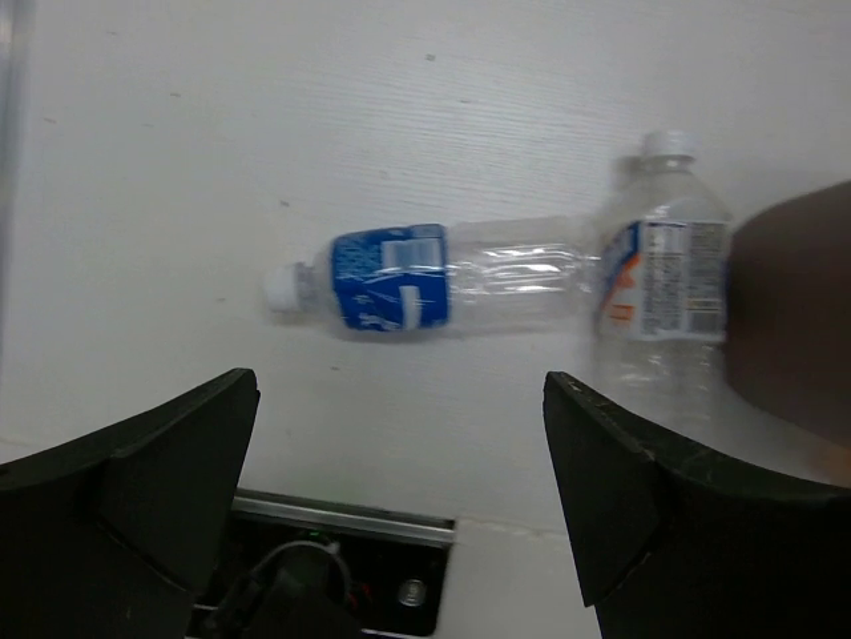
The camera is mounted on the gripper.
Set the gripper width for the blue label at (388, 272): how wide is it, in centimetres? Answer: Approximately 6.8 cm.
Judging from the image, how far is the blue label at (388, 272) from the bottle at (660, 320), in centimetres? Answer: My estimate is 16.2 cm.
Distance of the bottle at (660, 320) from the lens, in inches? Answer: The camera is 12.1 in from the bottle at (660, 320).
